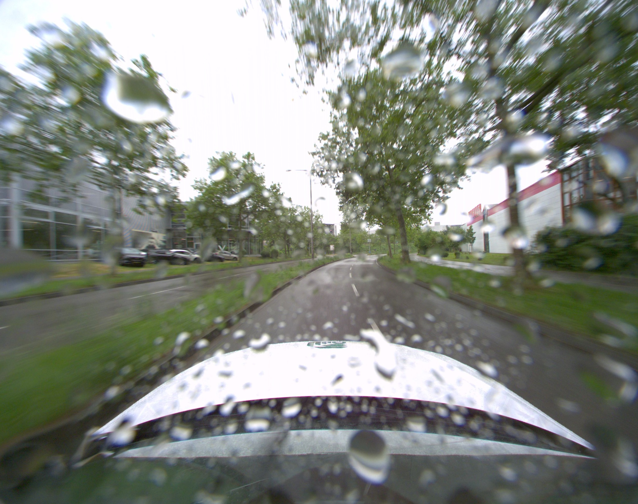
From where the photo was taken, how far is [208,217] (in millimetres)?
24757

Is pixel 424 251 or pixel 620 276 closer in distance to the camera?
pixel 620 276

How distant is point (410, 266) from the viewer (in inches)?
709

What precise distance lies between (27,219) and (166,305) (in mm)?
25220

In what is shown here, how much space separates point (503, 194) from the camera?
747 centimetres

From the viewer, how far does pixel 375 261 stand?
3250 cm

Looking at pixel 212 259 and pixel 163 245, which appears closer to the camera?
pixel 212 259

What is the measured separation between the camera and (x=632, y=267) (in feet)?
33.4

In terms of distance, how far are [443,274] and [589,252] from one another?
687cm

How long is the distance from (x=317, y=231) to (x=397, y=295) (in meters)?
51.4

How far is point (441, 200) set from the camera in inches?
718

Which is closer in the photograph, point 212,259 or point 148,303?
point 148,303

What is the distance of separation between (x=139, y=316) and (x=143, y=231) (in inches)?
1424

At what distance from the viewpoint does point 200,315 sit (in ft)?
14.8

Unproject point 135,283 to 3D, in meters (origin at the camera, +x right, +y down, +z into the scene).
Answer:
(-9.53, 1.64, 12.08)

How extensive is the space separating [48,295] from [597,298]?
16541 mm

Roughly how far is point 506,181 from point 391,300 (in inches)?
200

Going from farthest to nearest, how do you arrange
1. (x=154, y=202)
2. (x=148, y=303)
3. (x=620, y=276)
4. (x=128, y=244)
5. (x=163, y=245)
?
(x=163, y=245) > (x=128, y=244) > (x=154, y=202) > (x=620, y=276) > (x=148, y=303)

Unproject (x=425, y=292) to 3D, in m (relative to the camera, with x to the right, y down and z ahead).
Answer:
(3.82, 1.54, 8.93)

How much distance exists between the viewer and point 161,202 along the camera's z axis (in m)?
16.4

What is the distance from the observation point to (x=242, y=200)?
1104 inches

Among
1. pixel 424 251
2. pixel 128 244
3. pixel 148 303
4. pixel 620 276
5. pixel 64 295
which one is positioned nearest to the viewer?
pixel 148 303

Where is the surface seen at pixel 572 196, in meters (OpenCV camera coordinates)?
(24.31, -5.19, 23.29)
